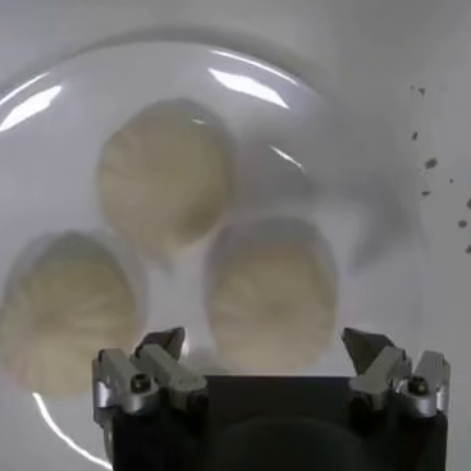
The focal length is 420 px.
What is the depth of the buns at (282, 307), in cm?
26.9
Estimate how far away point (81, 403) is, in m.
0.260
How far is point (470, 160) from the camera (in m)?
0.275
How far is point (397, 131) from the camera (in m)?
0.273
